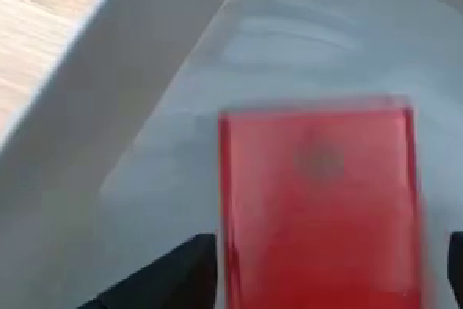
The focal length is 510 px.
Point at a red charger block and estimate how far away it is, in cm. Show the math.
Pixel: (319, 185)
Edge pixels: (224, 232), (420, 223)
Size in the image = √((420 - 224)² + (232 - 223)²) = 196 px
Real size ≈ 4.4 cm
Depth = focal length × real size / size in the image = 510 × 4.4 / 196 = 11.4 cm
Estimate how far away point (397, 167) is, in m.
0.115
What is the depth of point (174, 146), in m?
0.144
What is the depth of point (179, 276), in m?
0.082
